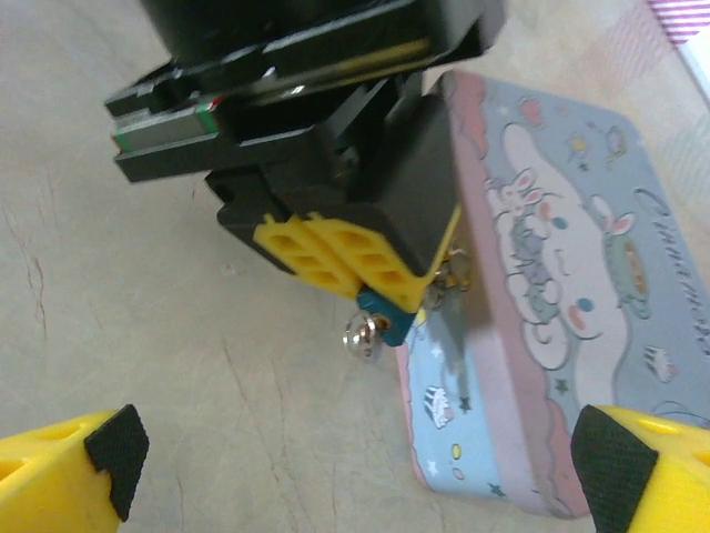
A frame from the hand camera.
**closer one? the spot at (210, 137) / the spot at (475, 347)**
the spot at (210, 137)

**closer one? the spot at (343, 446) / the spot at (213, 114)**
the spot at (213, 114)

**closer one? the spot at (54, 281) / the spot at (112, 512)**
the spot at (112, 512)

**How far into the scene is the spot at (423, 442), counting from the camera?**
18.8 cm

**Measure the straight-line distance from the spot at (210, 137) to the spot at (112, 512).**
8.0 cm

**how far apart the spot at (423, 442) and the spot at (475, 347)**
5.8 cm

